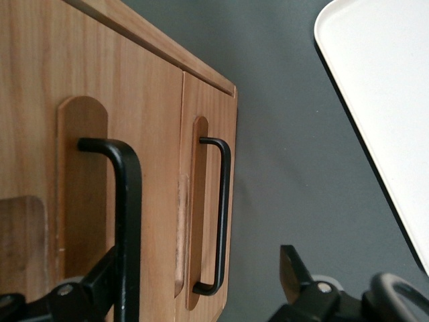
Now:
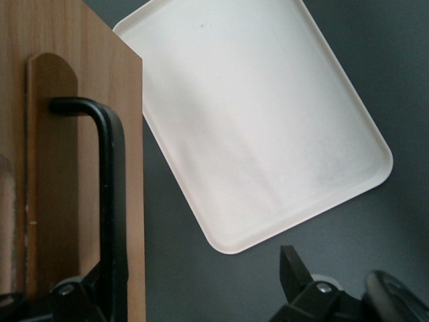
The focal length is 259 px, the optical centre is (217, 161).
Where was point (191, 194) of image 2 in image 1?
[403, 215]
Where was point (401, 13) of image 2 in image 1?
out of view
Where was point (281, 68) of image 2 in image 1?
out of view
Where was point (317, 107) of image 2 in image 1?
out of view
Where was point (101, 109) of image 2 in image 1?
moved
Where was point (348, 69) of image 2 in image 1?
out of view
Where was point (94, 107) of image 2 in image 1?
moved
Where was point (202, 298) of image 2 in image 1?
out of view
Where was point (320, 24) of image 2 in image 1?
out of view
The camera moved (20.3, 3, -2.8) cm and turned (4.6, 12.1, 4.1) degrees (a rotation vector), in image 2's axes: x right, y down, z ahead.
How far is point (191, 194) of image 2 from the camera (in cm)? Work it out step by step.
Same point in image 1: (403, 215)
Lens distortion: small
Without the rotation = (403, 215) rotated by (-4.6, -12.1, -4.1) degrees = (336, 219)
Disparity in x = 336 - 191 = 145 px
Pixels from centre = 336 - 217 = 119 px
Depth = (focal length * move right - pixels from centre * move ahead) / disparity = (259 * 20.3 - 119 * (-2.8)) / 145 = (5257.7 - (-333.2)) / 145 = 5590.9 / 145 = 38.6 cm
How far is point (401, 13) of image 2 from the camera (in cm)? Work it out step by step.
Same point in image 1: out of view, so can't triangulate
Depth by eye: about 33.1 cm
